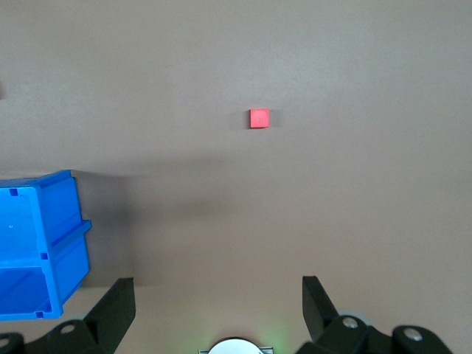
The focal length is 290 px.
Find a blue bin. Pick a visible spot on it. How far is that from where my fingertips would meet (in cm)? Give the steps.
Where the fingertips would meet: at (218, 282), depth ≈ 16.4 cm
Blue bin: at (43, 228), depth ≈ 47.5 cm
Ahead = object depth − fingertip depth = 47.5 − 16.4 = 31.1 cm
Right of the fingertips ≈ -31.6 cm
Down from the fingertips ≈ 2.4 cm
Distance = √(ahead² + right² + down²) = √(31.1² + (-31.6)² + 2.4²) = 44.4 cm
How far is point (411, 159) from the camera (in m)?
0.602
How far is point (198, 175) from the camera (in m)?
0.609
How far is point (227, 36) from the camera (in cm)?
54.9
